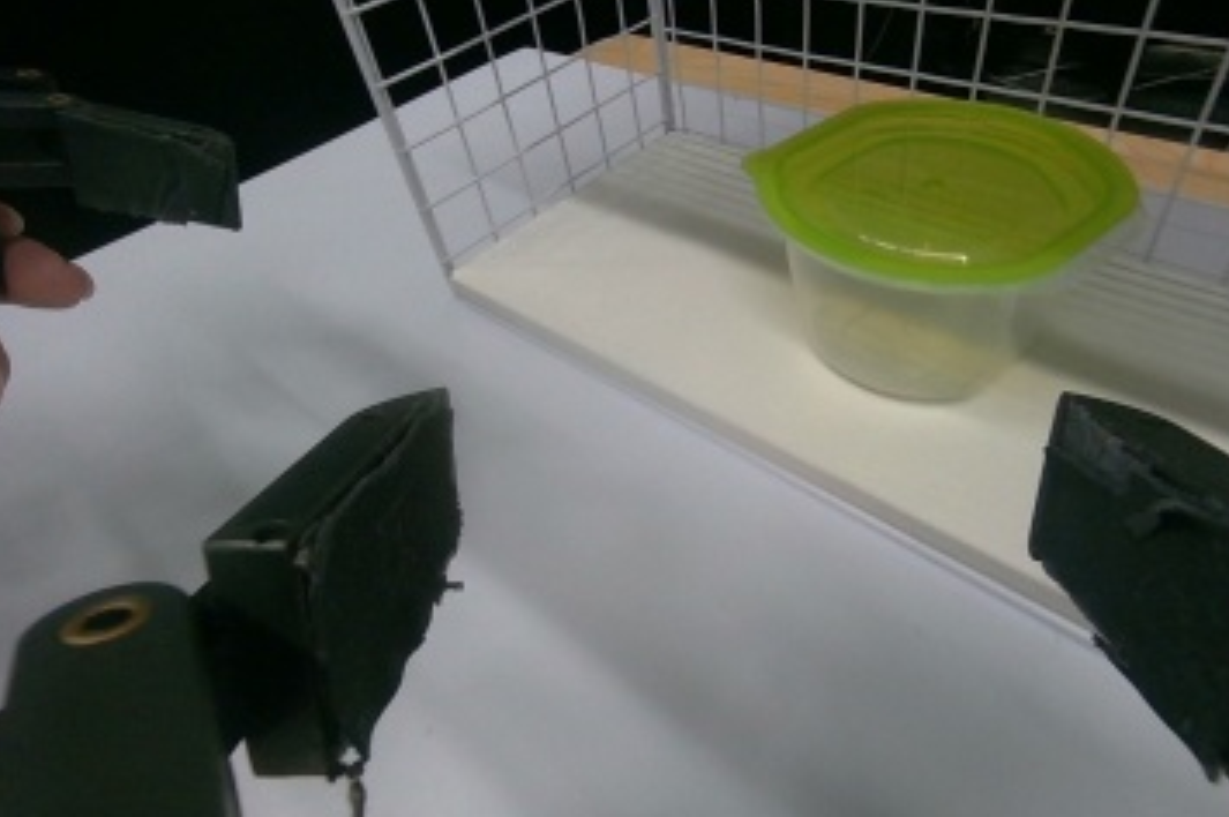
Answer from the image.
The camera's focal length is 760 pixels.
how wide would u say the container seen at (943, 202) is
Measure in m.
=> That'd be about 0.099 m.
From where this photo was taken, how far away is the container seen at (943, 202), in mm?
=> 223 mm or so.
